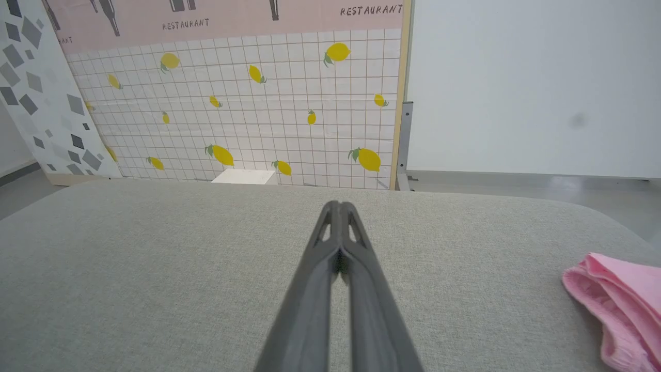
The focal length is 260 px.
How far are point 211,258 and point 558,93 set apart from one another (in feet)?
3.792

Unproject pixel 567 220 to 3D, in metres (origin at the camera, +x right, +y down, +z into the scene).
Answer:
(0.336, 0.051, 0.357)

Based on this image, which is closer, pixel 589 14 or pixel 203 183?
pixel 203 183

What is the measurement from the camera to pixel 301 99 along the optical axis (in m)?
0.860

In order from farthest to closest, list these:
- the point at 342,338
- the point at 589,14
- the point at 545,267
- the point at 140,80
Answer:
the point at 140,80 → the point at 589,14 → the point at 545,267 → the point at 342,338

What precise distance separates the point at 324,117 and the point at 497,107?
0.629 meters

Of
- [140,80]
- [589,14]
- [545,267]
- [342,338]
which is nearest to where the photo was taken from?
[342,338]

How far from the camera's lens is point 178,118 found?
3.188 ft

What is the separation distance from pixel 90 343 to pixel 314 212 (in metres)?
0.274

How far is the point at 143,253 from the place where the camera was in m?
0.316

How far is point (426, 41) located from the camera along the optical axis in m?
0.856

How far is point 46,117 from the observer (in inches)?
42.29

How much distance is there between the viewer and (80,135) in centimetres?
109.2

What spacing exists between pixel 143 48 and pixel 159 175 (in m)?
0.531

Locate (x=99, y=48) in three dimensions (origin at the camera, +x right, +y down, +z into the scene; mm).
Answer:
(-841, -493, 884)

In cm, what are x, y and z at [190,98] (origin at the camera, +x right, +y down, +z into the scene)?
(-51.7, -31.5, 92.6)

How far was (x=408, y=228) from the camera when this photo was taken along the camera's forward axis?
344 millimetres

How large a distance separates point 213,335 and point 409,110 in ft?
3.086

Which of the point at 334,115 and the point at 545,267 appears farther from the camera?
the point at 334,115

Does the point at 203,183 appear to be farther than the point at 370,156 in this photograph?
No

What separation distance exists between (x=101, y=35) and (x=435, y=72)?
3.882 ft

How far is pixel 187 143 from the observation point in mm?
1025

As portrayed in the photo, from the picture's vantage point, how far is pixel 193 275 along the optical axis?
0.927 feet
